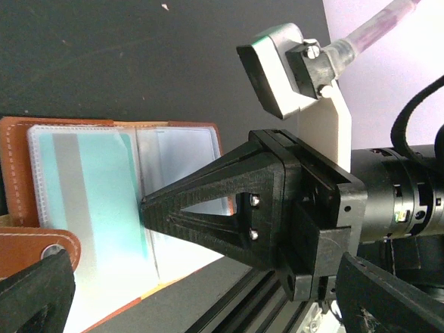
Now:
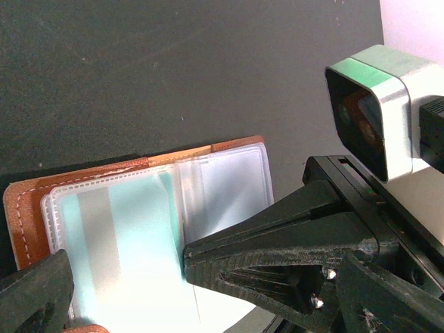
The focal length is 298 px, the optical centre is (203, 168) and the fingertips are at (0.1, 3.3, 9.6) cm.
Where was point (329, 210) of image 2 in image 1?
[253, 153]
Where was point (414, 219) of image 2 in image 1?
[315, 151]
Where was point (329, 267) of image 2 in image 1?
[252, 193]
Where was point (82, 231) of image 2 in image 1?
[57, 162]
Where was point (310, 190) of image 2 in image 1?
[243, 147]
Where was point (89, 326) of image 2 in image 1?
[61, 230]
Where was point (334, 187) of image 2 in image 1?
[261, 142]
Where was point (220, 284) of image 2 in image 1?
[171, 227]
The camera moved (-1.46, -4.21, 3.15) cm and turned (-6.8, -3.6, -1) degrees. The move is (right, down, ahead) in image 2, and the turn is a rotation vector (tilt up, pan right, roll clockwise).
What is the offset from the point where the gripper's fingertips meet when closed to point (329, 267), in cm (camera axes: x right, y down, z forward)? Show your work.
Match in image 1: (252, 193)
Lens distortion: small
With the camera's turn undone = (252, 193) rotated by (6.8, 3.6, 1) degrees = (271, 159)
Shift in y = 159 - 267 = -108 px
Pixels from centre = 159 - 168 = -9 px
Depth = (focal length · move down - pixels from centre · move ahead) / shift = (298 · (-4.21) - (-9) · 3.15) / (-108) = (-1254.58 - (-28.35)) / (-108) = -1226.23 / (-108) = 11.4 cm
Right of the camera = (x - centre x) · depth / focal length = (329 - 203) · 11.4 / 298 = 4.8 cm
Down from the camera = (y - centre y) · depth / focal length = (267 - 168) · 11.4 / 298 = 3.8 cm
From the fingertips = (right, down, depth) - fingertips = (4.8, 3.8, 11.4) - (0.1, 3.3, 9.6) = (4.7, 0.5, 1.8) cm
Between the fingers? maybe
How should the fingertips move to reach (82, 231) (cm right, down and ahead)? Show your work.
Match in image 1: (57, 162)
Lens distortion: small
With the camera's turn undone = (57, 162) rotated by (6.8, 3.6, 1) degrees = (79, 125)
Shift in y = 125 - 231 = -106 px
Pixels from centre = 125 - 168 = -43 px
Depth = (focal length · move down - pixels from centre · move ahead) / shift = (298 · (-4.21) - (-43) · 3.15) / (-106) = (-1254.58 - (-135.45)) / (-106) = -1119.13 / (-106) = 10.6 cm
Right of the camera = (x - centre x) · depth / focal length = (82 - 203) · 10.6 / 298 = -4.3 cm
Down from the camera = (y - centre y) · depth / focal length = (231 - 168) · 10.6 / 298 = 2.2 cm
From the fingertips = (right, down, depth) - fingertips = (-4.3, 2.2, 10.6) - (0.1, 3.3, 9.6) = (-4.4, -1.1, 1.0) cm
Between the fingers? maybe
